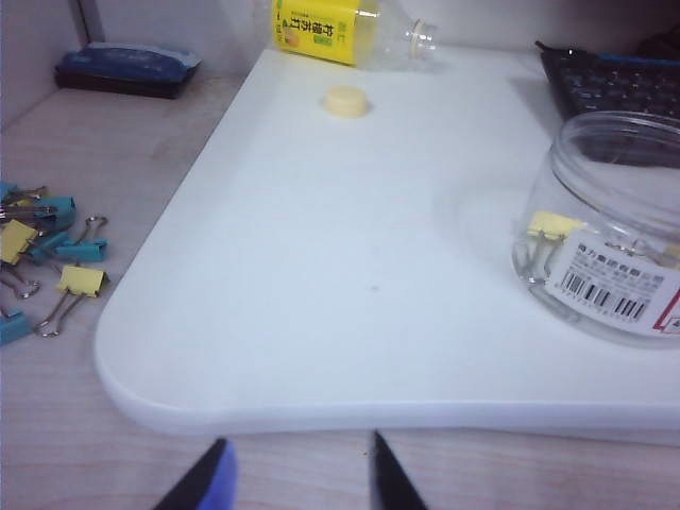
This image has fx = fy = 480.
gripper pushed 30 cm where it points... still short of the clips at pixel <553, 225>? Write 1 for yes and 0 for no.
0
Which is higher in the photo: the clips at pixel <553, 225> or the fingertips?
In the photo, the clips at pixel <553, 225> appears higher than the fingertips.
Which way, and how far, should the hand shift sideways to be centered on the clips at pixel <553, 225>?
9.7 cm to the right to line up with the clips at pixel <553, 225>.
